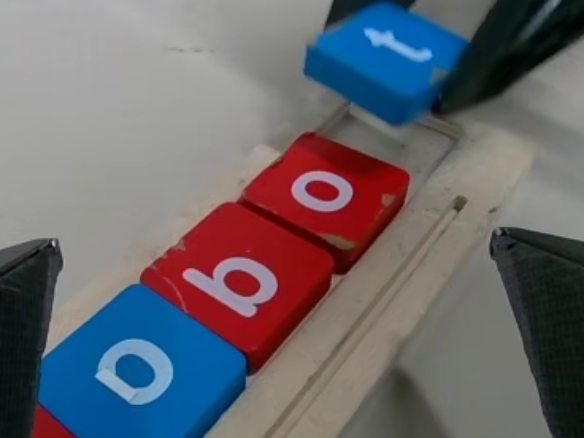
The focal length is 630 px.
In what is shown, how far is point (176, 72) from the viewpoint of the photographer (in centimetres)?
20.2

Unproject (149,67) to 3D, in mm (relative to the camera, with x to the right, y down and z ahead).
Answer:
(-47, -50, 204)

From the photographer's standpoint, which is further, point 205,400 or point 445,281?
point 445,281

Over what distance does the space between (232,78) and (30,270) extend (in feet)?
0.42

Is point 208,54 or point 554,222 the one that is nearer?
point 554,222

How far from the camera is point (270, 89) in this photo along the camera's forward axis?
0.20 metres

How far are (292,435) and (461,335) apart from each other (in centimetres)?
4.4

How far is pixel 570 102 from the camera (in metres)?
0.20

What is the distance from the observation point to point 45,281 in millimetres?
93

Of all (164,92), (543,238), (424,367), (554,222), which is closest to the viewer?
(543,238)

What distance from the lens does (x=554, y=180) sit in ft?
0.57

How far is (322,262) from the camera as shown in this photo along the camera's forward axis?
5.28 inches

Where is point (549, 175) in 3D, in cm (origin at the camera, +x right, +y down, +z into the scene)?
(6.8, -1.2, 17.5)

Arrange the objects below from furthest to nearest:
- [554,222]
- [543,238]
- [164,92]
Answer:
[164,92], [554,222], [543,238]

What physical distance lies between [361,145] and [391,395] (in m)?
0.08

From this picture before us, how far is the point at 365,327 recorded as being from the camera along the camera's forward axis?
0.424 ft

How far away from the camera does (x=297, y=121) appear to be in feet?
0.59

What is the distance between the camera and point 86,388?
0.357 feet

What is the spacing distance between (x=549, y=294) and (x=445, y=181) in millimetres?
78

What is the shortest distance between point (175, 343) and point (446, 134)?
0.10 m

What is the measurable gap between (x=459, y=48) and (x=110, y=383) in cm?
10.9

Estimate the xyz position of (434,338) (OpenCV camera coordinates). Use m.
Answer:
(0.029, 0.025, 0.134)

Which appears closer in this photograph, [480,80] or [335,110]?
[480,80]
